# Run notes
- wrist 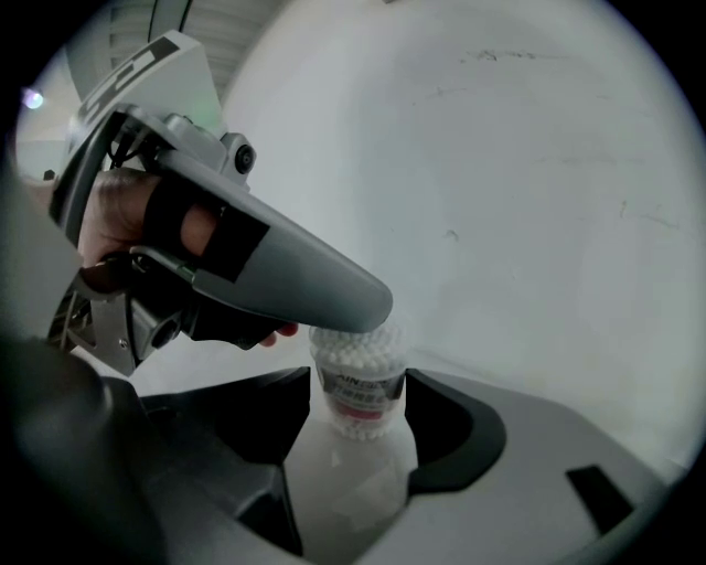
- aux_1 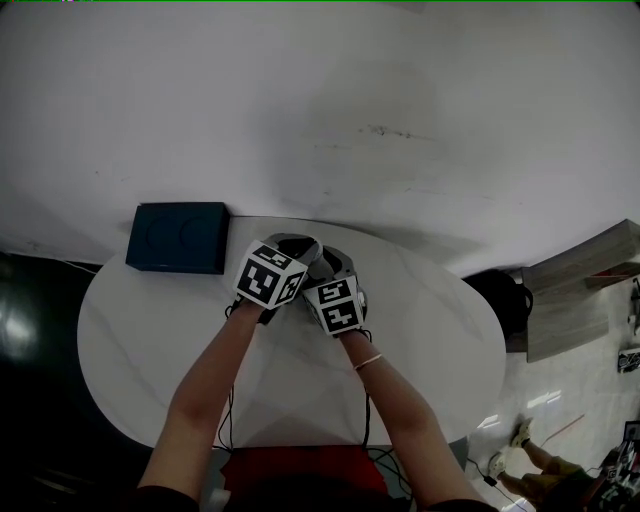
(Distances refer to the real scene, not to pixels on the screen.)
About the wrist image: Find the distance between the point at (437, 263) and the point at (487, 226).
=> 54 millimeters
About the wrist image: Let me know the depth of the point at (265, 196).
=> 351 millimeters
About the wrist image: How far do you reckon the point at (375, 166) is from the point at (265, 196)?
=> 316 millimeters
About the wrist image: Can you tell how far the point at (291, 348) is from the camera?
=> 210 millimeters
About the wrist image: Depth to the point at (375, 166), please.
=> 160 millimeters
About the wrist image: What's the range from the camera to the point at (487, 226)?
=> 111 millimeters
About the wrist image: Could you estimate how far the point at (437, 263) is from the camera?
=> 147 millimeters
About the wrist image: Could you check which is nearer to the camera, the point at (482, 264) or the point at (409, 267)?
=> the point at (482, 264)
